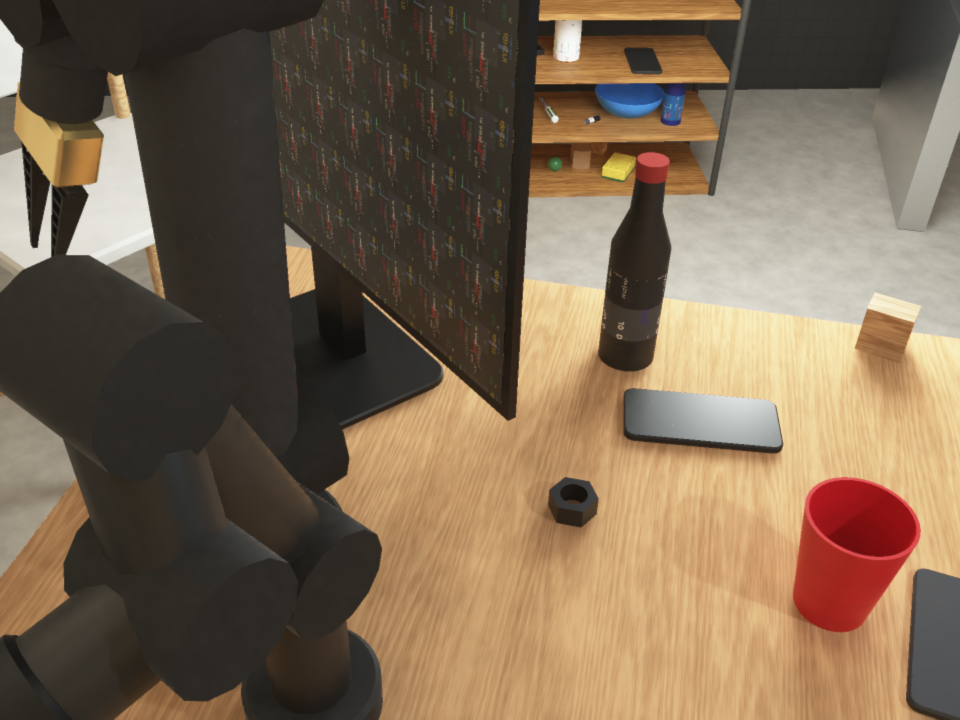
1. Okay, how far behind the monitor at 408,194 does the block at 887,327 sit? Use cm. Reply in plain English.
Seen from the camera, the block at 887,327 lies further off than the monitor at 408,194 by about 27.7 cm.
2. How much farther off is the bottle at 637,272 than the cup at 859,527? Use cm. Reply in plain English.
Taking the cup at 859,527 as the reference, the bottle at 637,272 is farther away by 17.0 cm.
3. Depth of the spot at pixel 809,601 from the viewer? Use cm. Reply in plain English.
The depth at the spot at pixel 809,601 is 78.4 cm.
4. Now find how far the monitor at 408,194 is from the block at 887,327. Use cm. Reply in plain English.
As the crow flies, the block at 887,327 to the monitor at 408,194 is 57.1 cm.
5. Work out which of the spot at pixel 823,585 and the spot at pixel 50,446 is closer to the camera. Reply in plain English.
Depth-wise, of the spot at pixel 823,585 and the spot at pixel 50,446, the nearer is the spot at pixel 823,585.
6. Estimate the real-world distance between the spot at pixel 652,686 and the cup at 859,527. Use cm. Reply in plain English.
A straight line from the spot at pixel 652,686 to the cup at 859,527 would be 21.5 cm long.
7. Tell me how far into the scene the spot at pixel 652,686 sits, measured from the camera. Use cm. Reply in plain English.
By my estimate, the spot at pixel 652,686 is 74.8 cm from the camera.
